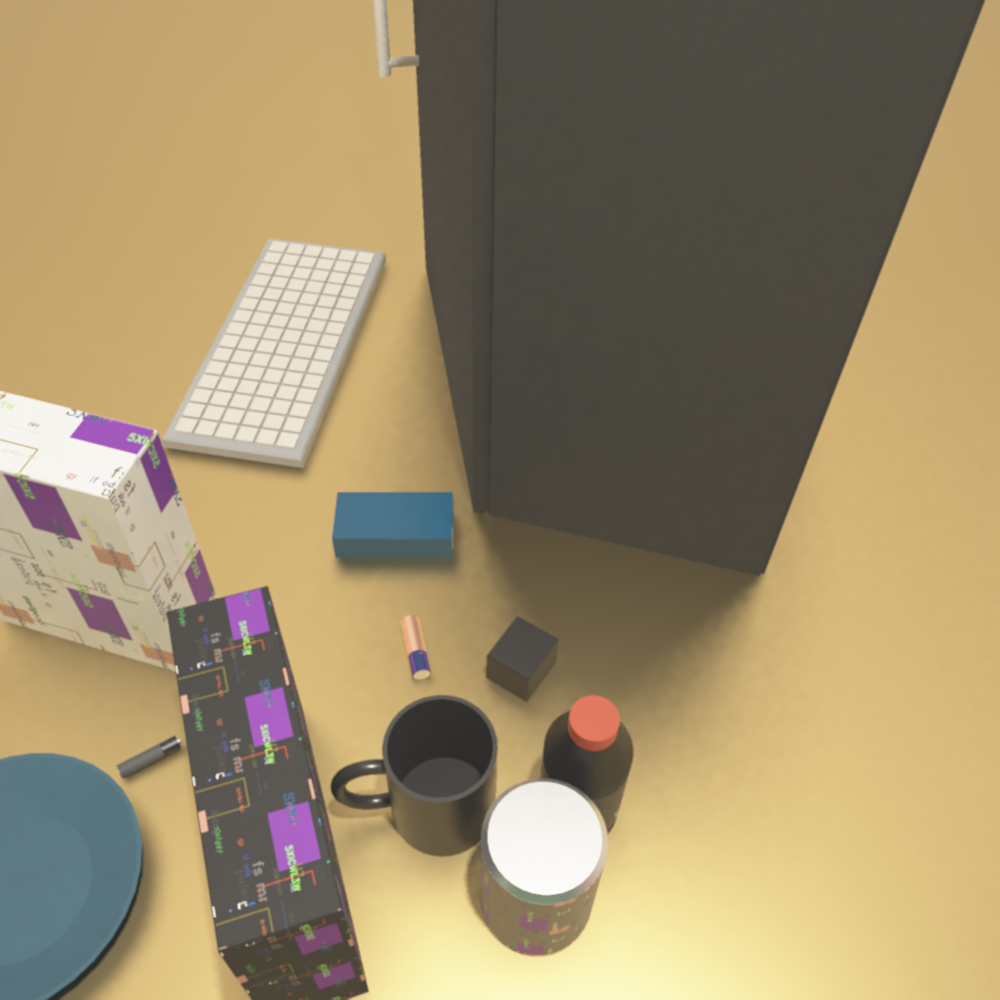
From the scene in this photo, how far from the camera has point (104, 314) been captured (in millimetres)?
1027

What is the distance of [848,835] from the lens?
0.699m

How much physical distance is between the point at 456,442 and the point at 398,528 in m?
0.130

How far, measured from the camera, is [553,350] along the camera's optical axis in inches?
27.86

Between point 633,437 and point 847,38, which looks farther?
point 633,437

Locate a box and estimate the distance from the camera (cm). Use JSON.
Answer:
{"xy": [93, 531], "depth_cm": 64.0}

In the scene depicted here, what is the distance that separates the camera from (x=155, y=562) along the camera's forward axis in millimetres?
678

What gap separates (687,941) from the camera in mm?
653

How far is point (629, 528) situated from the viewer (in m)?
0.834

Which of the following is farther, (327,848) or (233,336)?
(233,336)

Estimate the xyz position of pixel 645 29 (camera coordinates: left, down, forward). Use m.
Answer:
(-0.075, -0.244, 0.523)

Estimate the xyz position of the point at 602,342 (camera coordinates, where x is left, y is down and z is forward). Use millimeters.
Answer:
(-70, -108, 690)

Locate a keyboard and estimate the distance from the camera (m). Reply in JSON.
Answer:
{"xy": [278, 355], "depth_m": 0.972}

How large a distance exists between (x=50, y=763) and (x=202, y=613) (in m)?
0.193

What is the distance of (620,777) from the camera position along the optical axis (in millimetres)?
622

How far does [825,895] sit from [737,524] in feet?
0.902

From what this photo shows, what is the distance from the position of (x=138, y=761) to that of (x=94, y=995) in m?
0.150

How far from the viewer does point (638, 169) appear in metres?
0.584

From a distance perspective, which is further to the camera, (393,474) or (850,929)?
(393,474)
